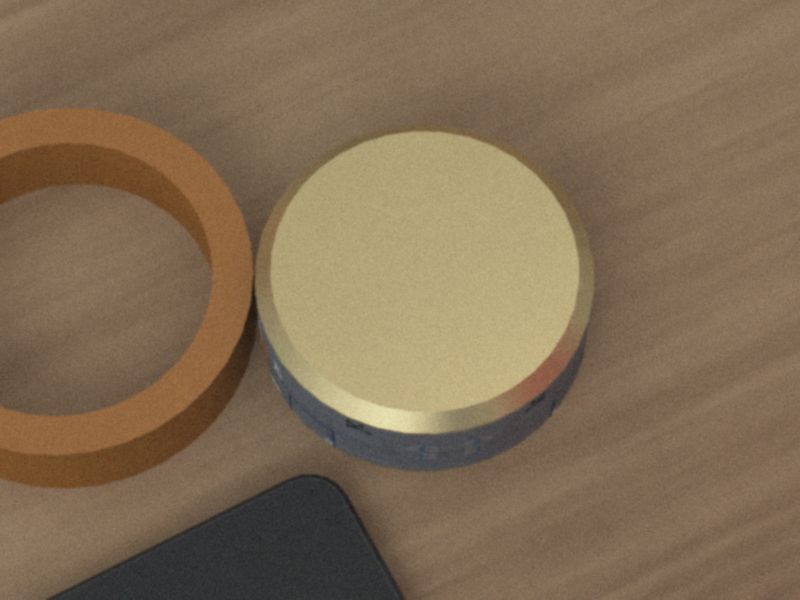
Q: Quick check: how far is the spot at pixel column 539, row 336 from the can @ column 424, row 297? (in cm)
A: It comes to 3 cm.
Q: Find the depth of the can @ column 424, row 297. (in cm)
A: Looks like 68 cm.
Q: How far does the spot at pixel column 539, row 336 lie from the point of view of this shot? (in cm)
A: It's about 68 cm away.
